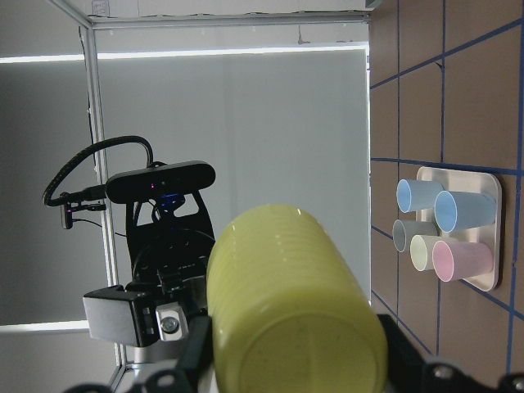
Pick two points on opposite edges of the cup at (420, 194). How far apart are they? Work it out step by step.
Physical size: about 6.4 cm
Edge pixels: (420, 180), (420, 209)
Size in the image = 209 - 180 = 29 px
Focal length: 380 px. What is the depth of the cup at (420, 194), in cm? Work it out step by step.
Distance from the camera = focal length * physical size / size in the image = 380 * 6.4 / 29 = 83.9 cm
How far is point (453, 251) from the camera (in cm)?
68.6
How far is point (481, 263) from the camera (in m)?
0.684
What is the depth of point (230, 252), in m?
0.167
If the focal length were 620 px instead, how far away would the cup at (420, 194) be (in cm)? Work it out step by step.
Distance from the camera = focal length * physical size / size in the image = 620 * 6.4 / 29 = 136.8 cm
